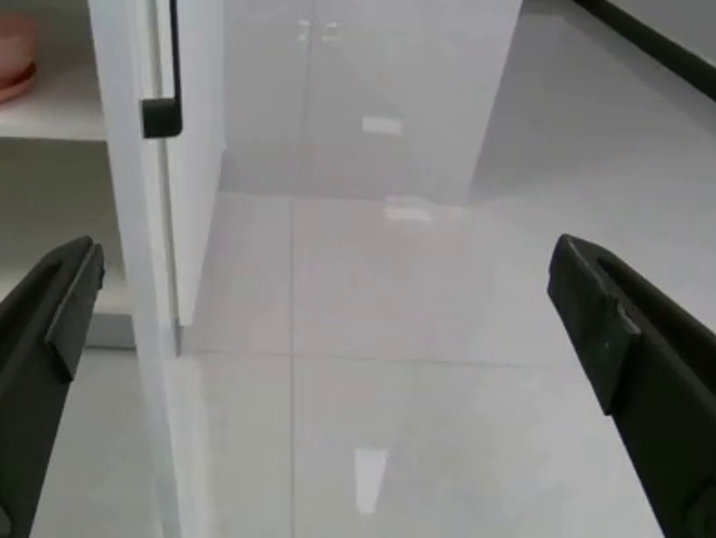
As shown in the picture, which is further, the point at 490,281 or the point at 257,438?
the point at 490,281

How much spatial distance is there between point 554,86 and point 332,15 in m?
1.140

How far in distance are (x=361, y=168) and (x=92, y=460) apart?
0.885 meters

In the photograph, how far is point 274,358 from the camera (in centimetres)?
99.5

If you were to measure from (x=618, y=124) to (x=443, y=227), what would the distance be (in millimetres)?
876

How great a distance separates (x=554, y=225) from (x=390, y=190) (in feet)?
1.250

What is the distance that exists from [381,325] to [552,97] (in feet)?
4.186

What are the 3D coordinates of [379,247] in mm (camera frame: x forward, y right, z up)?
(1274, 44, 45)

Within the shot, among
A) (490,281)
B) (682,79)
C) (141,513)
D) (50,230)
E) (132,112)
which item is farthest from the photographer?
(682,79)

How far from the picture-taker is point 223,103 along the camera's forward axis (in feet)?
4.103

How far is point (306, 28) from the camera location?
1.207 metres

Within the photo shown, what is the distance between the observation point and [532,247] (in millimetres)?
1353

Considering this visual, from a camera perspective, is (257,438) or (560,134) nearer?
(257,438)

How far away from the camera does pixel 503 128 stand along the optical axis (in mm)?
1797

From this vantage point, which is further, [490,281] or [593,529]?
[490,281]

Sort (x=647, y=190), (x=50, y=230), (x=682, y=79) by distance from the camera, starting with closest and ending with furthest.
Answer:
(x=50, y=230)
(x=647, y=190)
(x=682, y=79)

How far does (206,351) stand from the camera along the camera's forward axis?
984mm

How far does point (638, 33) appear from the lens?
93.51 inches

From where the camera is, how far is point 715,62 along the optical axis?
6.728ft

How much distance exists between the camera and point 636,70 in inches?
89.77

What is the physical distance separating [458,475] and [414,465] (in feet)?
0.209

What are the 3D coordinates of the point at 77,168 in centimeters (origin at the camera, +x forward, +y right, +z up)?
(107.1, -52.6, 18.8)

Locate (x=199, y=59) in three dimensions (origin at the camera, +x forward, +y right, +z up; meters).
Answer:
(0.870, -0.236, 0.312)
